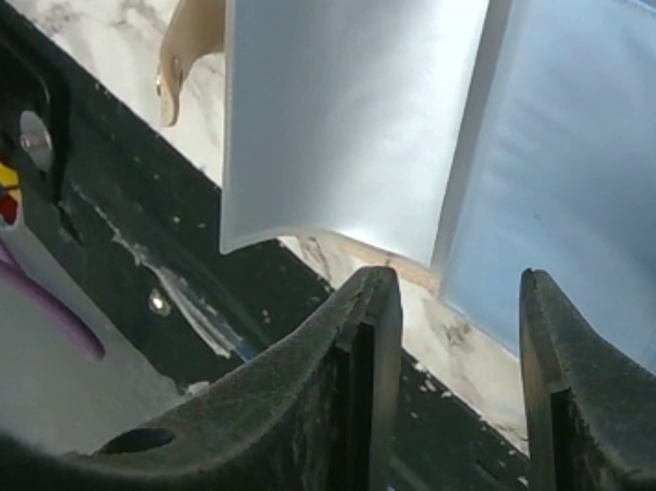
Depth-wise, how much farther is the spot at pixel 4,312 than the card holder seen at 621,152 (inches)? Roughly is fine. Around 16 in
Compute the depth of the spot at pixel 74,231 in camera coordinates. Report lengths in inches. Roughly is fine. Around 16 in
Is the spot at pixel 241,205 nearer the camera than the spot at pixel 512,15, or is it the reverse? The spot at pixel 512,15
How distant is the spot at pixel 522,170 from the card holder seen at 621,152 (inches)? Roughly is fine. Around 1 in
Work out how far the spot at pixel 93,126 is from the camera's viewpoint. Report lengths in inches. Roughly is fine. Around 15 in
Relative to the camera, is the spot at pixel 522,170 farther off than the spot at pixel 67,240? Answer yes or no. No
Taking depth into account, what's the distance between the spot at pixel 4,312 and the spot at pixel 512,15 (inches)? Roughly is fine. Around 18 in
